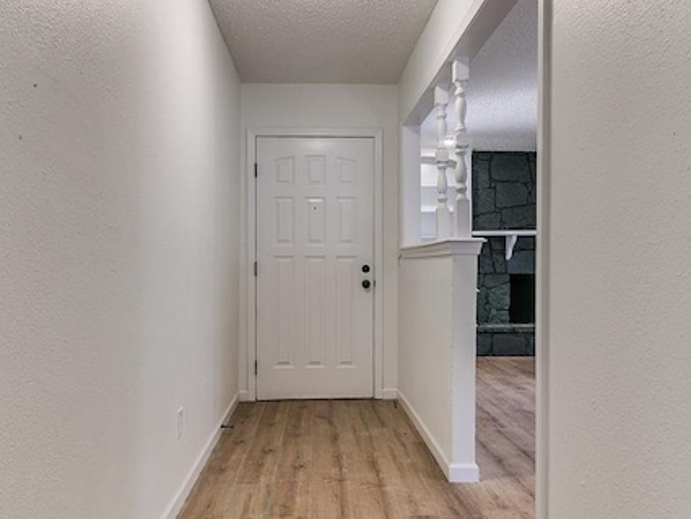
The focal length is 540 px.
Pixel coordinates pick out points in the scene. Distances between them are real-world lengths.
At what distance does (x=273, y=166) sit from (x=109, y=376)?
267 cm

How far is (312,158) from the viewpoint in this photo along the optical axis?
3.91 m

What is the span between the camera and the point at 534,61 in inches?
149

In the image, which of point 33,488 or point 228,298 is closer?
point 33,488

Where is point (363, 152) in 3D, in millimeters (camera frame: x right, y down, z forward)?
(130, -780, 3925)

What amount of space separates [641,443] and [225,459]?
2.13 m

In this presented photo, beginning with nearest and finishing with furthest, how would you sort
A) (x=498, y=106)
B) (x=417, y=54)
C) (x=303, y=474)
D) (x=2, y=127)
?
(x=2, y=127) < (x=303, y=474) < (x=417, y=54) < (x=498, y=106)

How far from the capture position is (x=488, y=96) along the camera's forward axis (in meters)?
4.54

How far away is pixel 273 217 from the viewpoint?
154 inches

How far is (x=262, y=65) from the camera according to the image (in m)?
3.53

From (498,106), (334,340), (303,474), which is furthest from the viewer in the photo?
(498,106)

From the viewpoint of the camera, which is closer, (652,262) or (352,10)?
(652,262)

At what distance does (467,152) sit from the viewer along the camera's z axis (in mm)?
2608

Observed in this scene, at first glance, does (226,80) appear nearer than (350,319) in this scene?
Yes

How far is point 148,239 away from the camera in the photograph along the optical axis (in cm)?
176

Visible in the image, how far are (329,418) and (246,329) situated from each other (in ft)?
2.98

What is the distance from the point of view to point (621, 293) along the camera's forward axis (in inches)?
42.6

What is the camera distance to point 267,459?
269cm

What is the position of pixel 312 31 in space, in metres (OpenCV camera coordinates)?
(-0.18, -1.27, 3.00)

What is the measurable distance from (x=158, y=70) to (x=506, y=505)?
84.2 inches

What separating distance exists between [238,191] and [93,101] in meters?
2.47

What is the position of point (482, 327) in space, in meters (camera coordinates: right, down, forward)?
(1.55, 0.77, 6.14)

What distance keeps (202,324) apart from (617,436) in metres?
1.95
